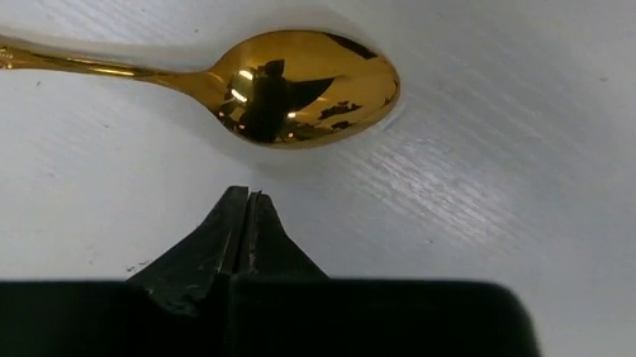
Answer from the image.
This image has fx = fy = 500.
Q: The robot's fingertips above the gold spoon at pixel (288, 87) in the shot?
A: No.
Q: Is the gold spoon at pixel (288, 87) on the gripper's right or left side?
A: I'd say right.
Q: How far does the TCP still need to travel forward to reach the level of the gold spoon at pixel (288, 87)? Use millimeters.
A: Roughly 16 mm.
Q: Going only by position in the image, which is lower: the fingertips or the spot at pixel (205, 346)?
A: In the image, the spot at pixel (205, 346) appears lower than the fingertips.
